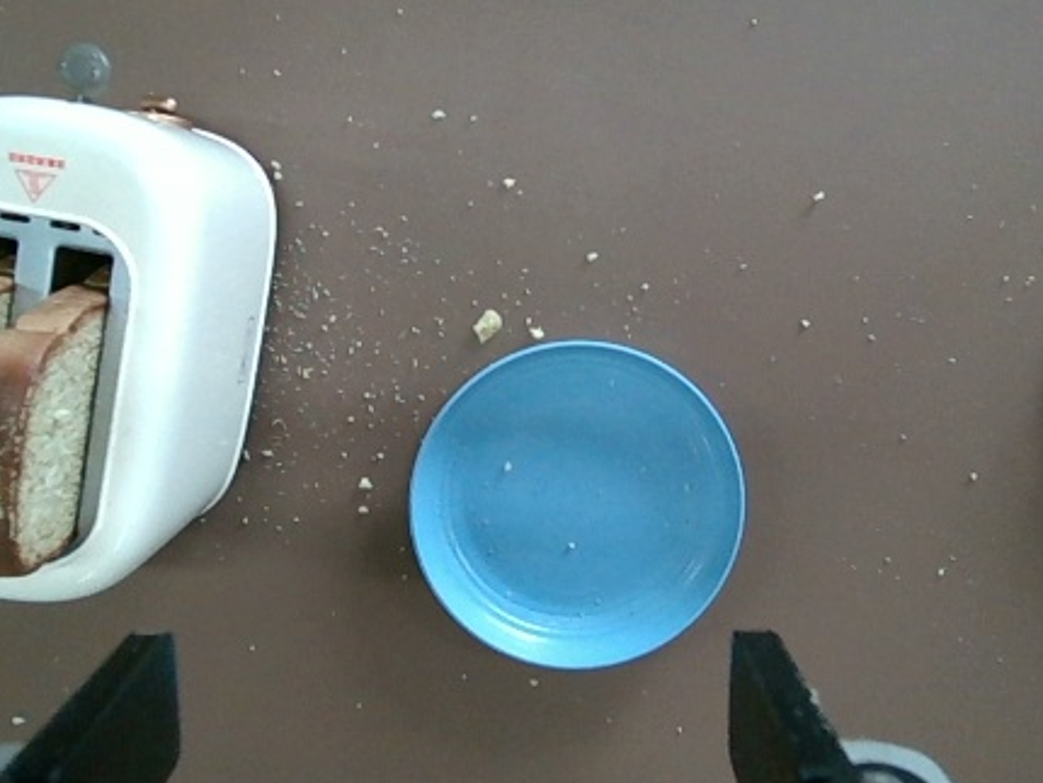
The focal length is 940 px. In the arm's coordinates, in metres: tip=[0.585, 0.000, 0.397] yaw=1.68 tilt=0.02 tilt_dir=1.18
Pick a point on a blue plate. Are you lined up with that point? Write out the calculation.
Blue plate: at (580, 478)
Spot straight below the gripper: (489, 335)
Error right in the image ≈ 0.054 m
Error up in the image ≈ -0.087 m
Image right, in the arm's axes = (cos(yaw), sin(yaw)) = (cos(1.68), sin(1.68)) = (-0.109, 0.994)
Image up, in the arm's axes = (-sin(yaw), cos(yaw)) = (-0.994, -0.109)
Move = error right × image right + error up × image up = 0.054 × (-0.109, 0.994) + (-0.087) × (-0.994, -0.109) = (0.081, 0.063) m
Target = tip + move = (0.585, 0.000) + (0.081, 0.063) = (0.666, 0.063) m
Length of the move = √(0.081² + 0.063²) = 0.103 m
Lined up (within 0.02 m)? 0.103 ≥ 0.02, so no
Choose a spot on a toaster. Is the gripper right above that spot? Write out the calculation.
Toaster: at (78, 187)
Spot straight below the gripper: (489, 335)
Error right in the image ≈ -0.169 m
Error up in the image ≈ 0.088 m
Image right, in the arm's axes = (cos(yaw), sin(yaw)) = (cos(1.68), sin(1.68)) = (-0.109, 0.994)
Image up, in the arm's axes = (-sin(yaw), cos(yaw)) = (-0.994, -0.109)
Move = error right × image right + error up × image up = -0.169 × (-0.109, 0.994) + 0.088 × (-0.994, -0.109) = (-0.069, -0.178) m
Target = tip + move = (0.585, 0.000) + (-0.069, -0.178) = (0.516, -0.178) m
Length of the move = √((-0.069)² + (-0.178)²) = 0.191 m
Lined up (within 0.02 m)? 0.191 ≥ 0.02, so no
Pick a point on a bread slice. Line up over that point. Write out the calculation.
Bread slice: at (40, 369)
Spot straight below the gripper: (489, 335)
Error right in the image ≈ -0.164 m
Error up in the image ≈ 0.020 m, after correcting for the viewing angle (in raw pixels, the point is below the landing spot)
Image right, in the arm's axes = (cos(yaw), sin(yaw)) = (cos(1.68), sin(1.68)) = (-0.109, 0.994)
Image up, in the arm's axes = (-sin(yaw), cos(yaw)) = (-0.994, -0.109)
Move = error right × image right + error up × image up = -0.164 × (-0.109, 0.994) + 0.020 × (-0.994, -0.109) = (-0.002, -0.165) m
Target = tip + move = (0.585, 0.000) + (-0.002, -0.165) = (0.583, -0.165) m
Length of the move = √((-0.002)² + (-0.165)²) = 0.165 m
Lined up before moving (within 0.02 m)? 0.165 ≥ 0.02, so no
